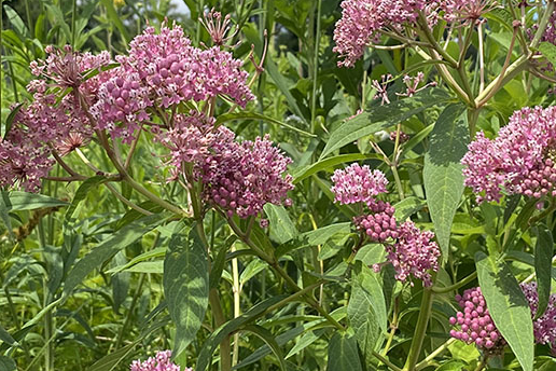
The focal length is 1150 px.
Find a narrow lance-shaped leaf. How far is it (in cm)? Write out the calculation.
Pixel: (445, 170)
Opposite edges: (444, 257), (450, 106)
Span in pixels = √((450 - 444)² + (257 - 106)²) = 151 px
Physical span ≈ 7.3 cm
Distance = focal length · physical span / span in pixels = 1150 · 7.3 / 151 = 55.6 cm
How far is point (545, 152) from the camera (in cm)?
55.5
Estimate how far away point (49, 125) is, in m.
0.57
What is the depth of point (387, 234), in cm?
59.1
